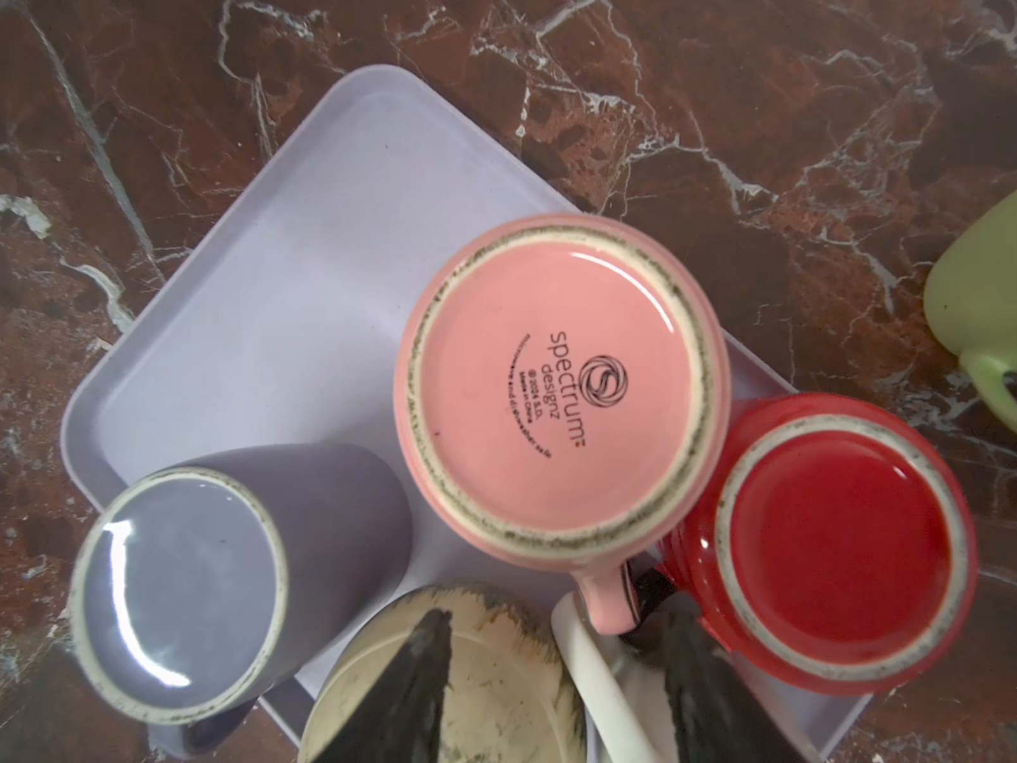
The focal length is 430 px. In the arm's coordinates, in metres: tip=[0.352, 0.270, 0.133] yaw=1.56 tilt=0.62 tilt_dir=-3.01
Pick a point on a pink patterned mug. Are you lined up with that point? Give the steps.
Pink patterned mug: at (559, 390)
Where the gripper would land if lowered vertically: (570, 529)
Offset right in the image ~ 0.001 m
Offset up in the image ~ 0.051 m
Image right, in the arm's axes = (cos(yaw), sin(yaw)) = (cos(1.56), sin(1.56)) = (0.011, 1.000)
Image up, in the arm's axes = (-sin(yaw), cos(yaw)) = (-1.000, 0.011)
Move = offset right * image right + offset up * image up = 0.001 * (0.011, 1.000) + 0.051 * (-1.000, 0.011) = (-0.051, 0.002) m
New position = tip + move = (0.352, 0.270) + (-0.051, 0.002) = (0.301, 0.272) m
Length of the move = sqrt((-0.051)**2 + 0.002**2) = 0.051 m
Lined up (within 0.02 m)? 0.051 >= 0.02, so no
